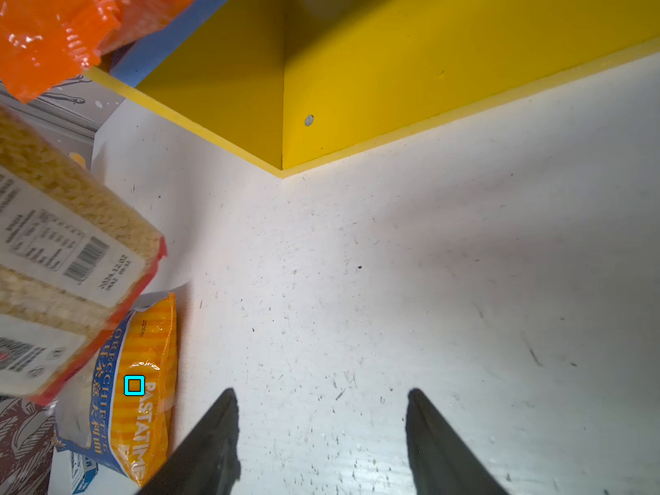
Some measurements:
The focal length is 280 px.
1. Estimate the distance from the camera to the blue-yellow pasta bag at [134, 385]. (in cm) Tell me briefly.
Roughly 28.6 centimetres.
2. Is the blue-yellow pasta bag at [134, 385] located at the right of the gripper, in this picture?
No
